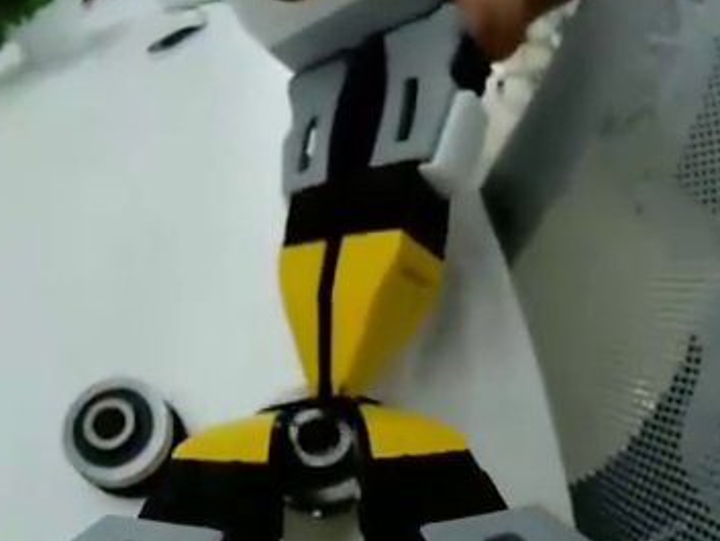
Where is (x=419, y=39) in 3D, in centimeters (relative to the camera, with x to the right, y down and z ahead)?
(2.3, -8.0, 13.6)

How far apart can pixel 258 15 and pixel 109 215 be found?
6.42 inches

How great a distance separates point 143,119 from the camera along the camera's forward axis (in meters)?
0.33

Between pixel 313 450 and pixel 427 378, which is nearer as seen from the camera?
pixel 313 450

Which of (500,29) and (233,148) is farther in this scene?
(233,148)

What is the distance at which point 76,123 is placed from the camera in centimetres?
33.7

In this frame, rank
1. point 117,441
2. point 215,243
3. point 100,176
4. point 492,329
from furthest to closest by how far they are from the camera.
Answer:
point 100,176, point 215,243, point 492,329, point 117,441

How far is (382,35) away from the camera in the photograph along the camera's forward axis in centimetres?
14.8

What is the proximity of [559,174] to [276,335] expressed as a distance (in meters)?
0.16

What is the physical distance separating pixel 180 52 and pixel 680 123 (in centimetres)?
55.5

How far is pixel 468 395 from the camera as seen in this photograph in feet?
0.51

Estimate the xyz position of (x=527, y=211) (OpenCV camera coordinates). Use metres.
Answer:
(0.094, -0.031, 0.229)

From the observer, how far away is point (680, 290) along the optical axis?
5.26 inches

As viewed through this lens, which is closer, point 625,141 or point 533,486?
point 533,486

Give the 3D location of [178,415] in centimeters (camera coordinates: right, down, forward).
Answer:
(-6.4, 5.5, 14.2)

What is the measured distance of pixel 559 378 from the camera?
0.589 ft

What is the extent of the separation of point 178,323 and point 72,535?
104 millimetres

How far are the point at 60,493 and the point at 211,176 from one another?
20.4 cm

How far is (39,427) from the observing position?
0.438ft

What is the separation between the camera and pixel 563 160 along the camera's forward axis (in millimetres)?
203

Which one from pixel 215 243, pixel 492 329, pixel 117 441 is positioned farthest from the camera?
pixel 215 243

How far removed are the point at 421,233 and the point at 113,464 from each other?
0.12 m

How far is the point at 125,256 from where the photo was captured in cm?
20.7
